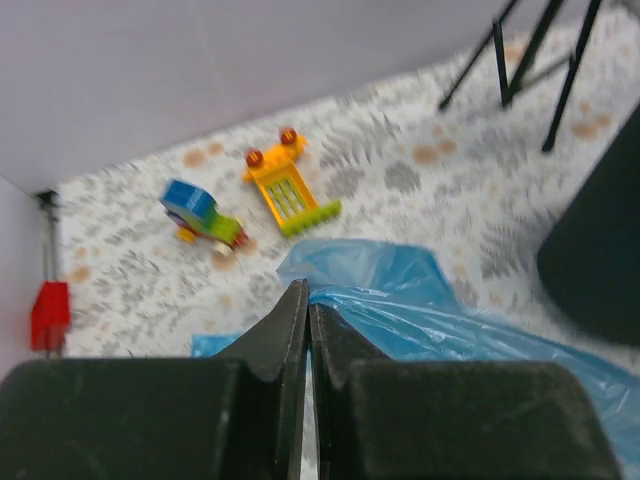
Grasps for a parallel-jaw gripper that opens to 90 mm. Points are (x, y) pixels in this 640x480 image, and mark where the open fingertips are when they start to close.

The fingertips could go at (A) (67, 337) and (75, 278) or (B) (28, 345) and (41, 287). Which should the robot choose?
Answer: A

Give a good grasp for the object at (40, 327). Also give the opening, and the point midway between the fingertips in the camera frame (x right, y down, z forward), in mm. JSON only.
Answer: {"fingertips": [[33, 300], [72, 331]], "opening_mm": 87, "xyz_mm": [-368, 102, 551]}

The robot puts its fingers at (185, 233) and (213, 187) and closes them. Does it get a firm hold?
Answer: Yes

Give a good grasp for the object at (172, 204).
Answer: [[174, 229], [210, 186]]

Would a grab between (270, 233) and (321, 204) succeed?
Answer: No

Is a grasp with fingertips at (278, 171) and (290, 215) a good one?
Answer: No

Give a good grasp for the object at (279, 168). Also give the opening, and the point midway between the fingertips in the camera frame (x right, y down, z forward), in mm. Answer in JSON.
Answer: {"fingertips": [[254, 197], [310, 184]], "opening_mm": 90, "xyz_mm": [-47, -82, 614]}

